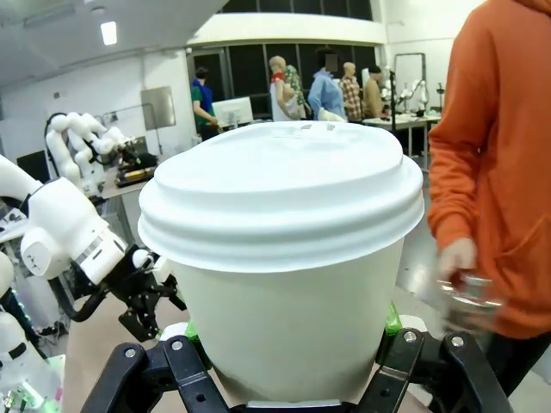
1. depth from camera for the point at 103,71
It's roughly 5.11 m from the lens.
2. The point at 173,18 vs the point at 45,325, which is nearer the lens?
Going with the point at 45,325.
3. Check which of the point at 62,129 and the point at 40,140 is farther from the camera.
My answer is the point at 40,140.
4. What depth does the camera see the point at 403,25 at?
Around 6.10 m.
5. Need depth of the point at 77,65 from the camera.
That's 4.81 m.
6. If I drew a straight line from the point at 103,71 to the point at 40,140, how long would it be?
Best guess: 1.89 m.
